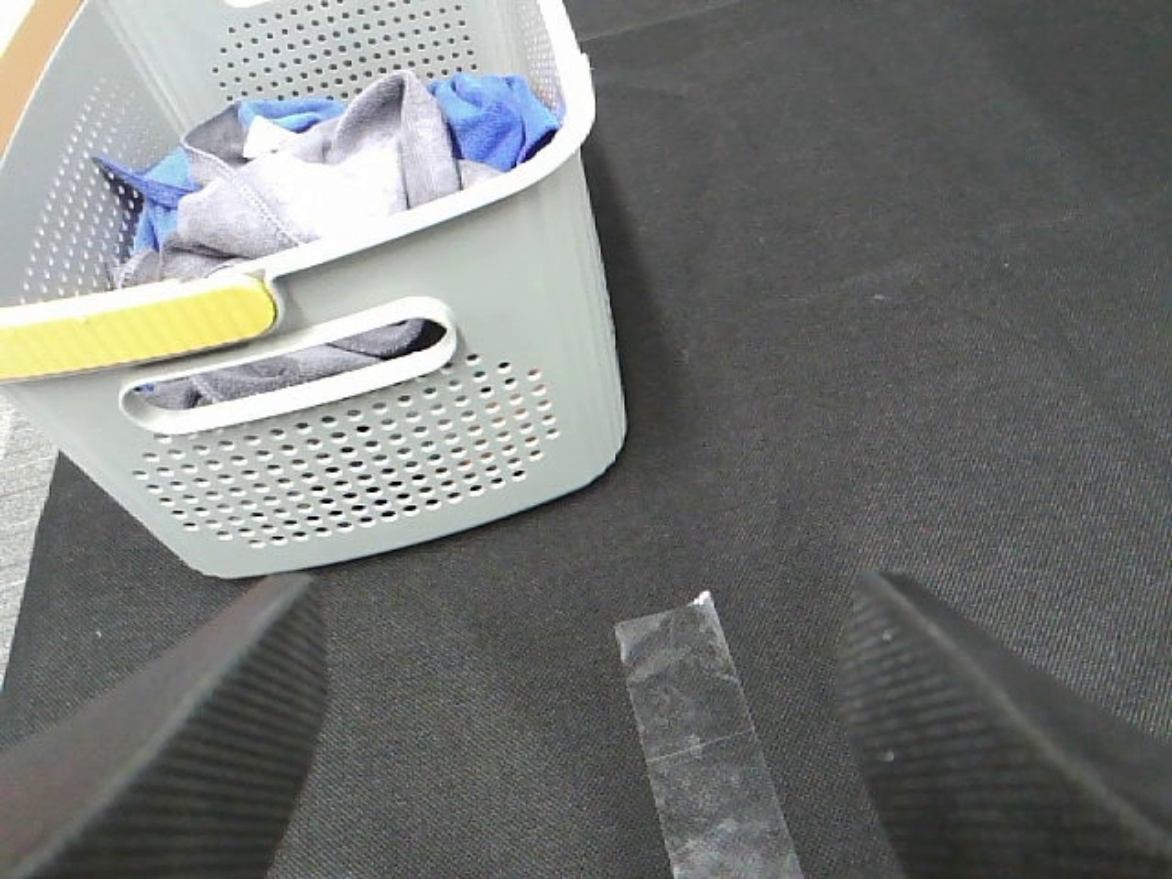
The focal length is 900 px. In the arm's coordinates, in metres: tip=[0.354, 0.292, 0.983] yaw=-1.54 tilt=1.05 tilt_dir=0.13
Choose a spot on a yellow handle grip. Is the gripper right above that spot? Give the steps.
Yellow handle grip: at (138, 328)
Going straight down, the gripper lands: below the image
Offset right in the image ≈ -0.154 m
Offset up in the image ≈ 0.150 m
Image right, in the arm's axes = (cos(yaw), sin(yaw)) = (cos(-1.54), sin(-1.54)) = (0.031, -1.000)
Image up, in the arm's axes = (-sin(yaw), cos(yaw)) = (1.000, 0.031)
Move = offset right × image right + offset up × image up = -0.154 × (0.031, -1.000) + 0.150 × (1.000, 0.031) = (0.145, 0.159) m
Target = tip + move = (0.354, 0.292) + (0.145, 0.159) = (0.499, 0.451) m
Distance to move = √(0.145² + 0.159²) = 0.215 m
Lined up (within 0.02 m)? 0.215 ≥ 0.02, so no
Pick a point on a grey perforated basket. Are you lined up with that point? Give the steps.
Grey perforated basket: at (423, 442)
Going straight down, the gripper lands: below the image
Offset right in the image ≈ -0.093 m
Offset up in the image ≈ 0.173 m
Image right, in the arm's axes = (cos(yaw), sin(yaw)) = (cos(-1.54), sin(-1.54)) = (0.031, -1.000)
Image up, in the arm's axes = (-sin(yaw), cos(yaw)) = (1.000, 0.031)
Move = offset right × image right + offset up × image up = -0.093 × (0.031, -1.000) + 0.173 × (1.000, 0.031) = (0.170, 0.098) m
Target = tip + move = (0.354, 0.292) + (0.170, 0.098) = (0.524, 0.390) m
Distance to move = √(0.170² + 0.098²) = 0.196 m
Lined up (within 0.02 m)? 0.196 ≥ 0.02, so no
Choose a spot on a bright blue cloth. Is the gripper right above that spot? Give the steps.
Bright blue cloth: at (486, 114)
Going straight down, the gripper lands: below the image
Offset right in the image ≈ -0.077 m
Offset up in the image ≈ 0.388 m
Image right, in the arm's axes = (cos(yaw), sin(yaw)) = (cos(-1.54), sin(-1.54)) = (0.031, -1.000)
Image up, in the arm's axes = (-sin(yaw), cos(yaw)) = (1.000, 0.031)
Move = offset right × image right + offset up × image up = -0.077 × (0.031, -1.000) + 0.388 × (1.000, 0.031) = (0.386, 0.089) m
Target = tip + move = (0.354, 0.292) + (0.386, 0.089) = (0.740, 0.381) m
Distance to move = √(0.386² + 0.089²) = 0.396 m
Lined up (within 0.02 m)? 0.396 ≥ 0.02, so no
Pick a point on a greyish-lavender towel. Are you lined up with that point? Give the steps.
Greyish-lavender towel: at (321, 174)
Going straight down, the gripper lands: below the image
Offset right in the image ≈ -0.148 m
Offset up in the image ≈ 0.312 m
Image right, in the arm's axes = (cos(yaw), sin(yaw)) = (cos(-1.54), sin(-1.54)) = (0.031, -1.000)
Image up, in the arm's axes = (-sin(yaw), cos(yaw)) = (1.000, 0.031)
Move = offset right × image right + offset up × image up = -0.148 × (0.031, -1.000) + 0.312 × (1.000, 0.031) = (0.307, 0.158) m
Target = tip + move = (0.354, 0.292) + (0.307, 0.158) = (0.661, 0.450) m
Distance to move = √(0.307² + 0.158²) = 0.345 m
Lined up (within 0.02 m)? 0.345 ≥ 0.02, so no
